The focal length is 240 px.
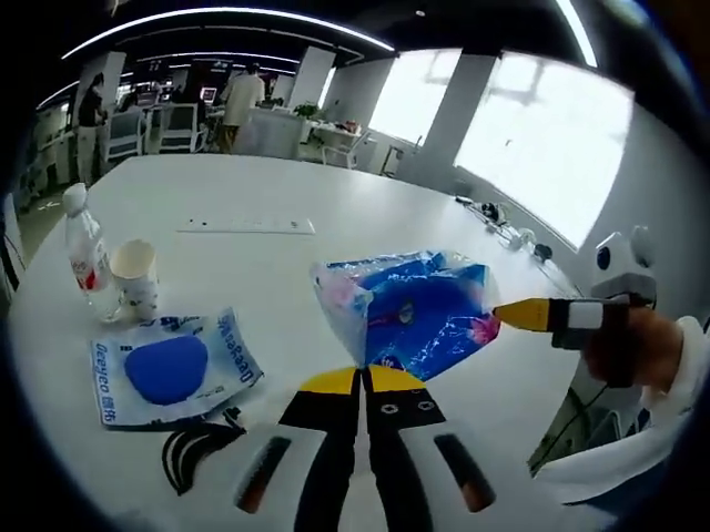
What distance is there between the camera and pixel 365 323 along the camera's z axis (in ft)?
0.40

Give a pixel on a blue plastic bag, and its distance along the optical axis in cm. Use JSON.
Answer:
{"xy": [416, 317], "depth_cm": 14.1}

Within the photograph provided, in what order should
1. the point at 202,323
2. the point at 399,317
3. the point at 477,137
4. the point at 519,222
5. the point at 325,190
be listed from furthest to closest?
the point at 477,137
the point at 519,222
the point at 325,190
the point at 202,323
the point at 399,317

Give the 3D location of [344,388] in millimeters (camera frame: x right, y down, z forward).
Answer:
(-8, 54, 90)

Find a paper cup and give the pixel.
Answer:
(137, 279)

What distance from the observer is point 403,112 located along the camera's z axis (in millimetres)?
3251

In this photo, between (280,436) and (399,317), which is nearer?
(280,436)

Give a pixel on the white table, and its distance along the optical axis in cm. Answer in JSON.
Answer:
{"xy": [333, 249], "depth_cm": 46.5}

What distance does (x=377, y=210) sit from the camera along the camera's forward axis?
0.73m

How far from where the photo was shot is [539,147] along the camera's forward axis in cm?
157.0

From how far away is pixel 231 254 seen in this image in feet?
1.16

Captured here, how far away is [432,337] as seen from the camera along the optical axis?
0.461 ft

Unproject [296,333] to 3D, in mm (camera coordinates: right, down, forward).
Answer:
(-84, 90, 284)

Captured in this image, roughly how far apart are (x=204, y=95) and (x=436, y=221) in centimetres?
318.4

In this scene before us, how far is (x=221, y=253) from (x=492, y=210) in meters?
1.60

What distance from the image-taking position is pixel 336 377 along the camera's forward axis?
9.9cm

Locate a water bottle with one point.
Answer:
(83, 256)

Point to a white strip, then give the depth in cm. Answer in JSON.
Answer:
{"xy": [245, 225], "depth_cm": 43.4}

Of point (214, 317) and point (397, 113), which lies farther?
point (397, 113)

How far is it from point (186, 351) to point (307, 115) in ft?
12.10

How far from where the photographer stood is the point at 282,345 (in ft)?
0.86

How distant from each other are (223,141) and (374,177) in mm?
2199
